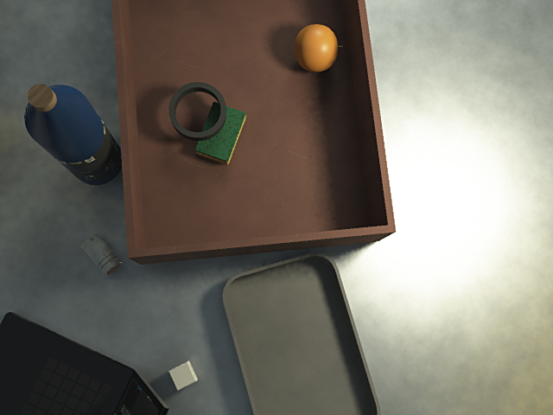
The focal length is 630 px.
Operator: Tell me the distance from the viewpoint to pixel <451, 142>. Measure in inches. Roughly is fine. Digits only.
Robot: 44
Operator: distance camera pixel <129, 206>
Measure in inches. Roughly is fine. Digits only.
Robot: 37
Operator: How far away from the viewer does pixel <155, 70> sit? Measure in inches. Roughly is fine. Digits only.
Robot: 43
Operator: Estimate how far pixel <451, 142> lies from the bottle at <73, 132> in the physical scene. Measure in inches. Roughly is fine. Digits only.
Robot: 25
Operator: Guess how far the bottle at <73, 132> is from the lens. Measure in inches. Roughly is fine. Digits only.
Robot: 32
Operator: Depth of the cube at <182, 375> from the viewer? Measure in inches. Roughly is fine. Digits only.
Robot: 39
